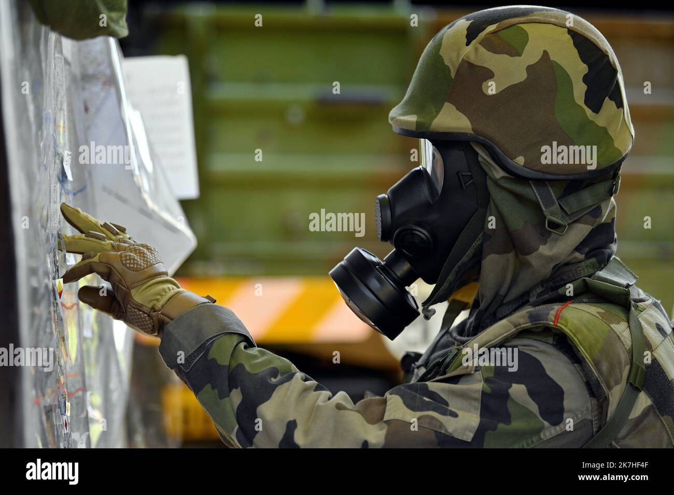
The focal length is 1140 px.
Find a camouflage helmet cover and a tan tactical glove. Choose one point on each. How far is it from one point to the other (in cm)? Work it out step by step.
Camouflage helmet cover: at (522, 91), depth ~ 129.8 cm
Tan tactical glove: at (125, 276), depth ~ 129.8 cm
Gap in the image plane ~ 50.0 cm
Depth gap = 129.8 - 129.8 = 0.0 cm
Straight-line distance = sqrt(gap in the image plane**2 + depth gap**2) = sqrt(50.0**2 + 0.0**2) = 50.0 cm
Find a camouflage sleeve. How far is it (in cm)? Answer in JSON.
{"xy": [368, 422], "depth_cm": 122.5}
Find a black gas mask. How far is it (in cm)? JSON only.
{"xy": [411, 236], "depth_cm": 135.7}
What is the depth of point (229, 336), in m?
1.27
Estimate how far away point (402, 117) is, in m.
1.35
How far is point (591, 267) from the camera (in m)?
1.34
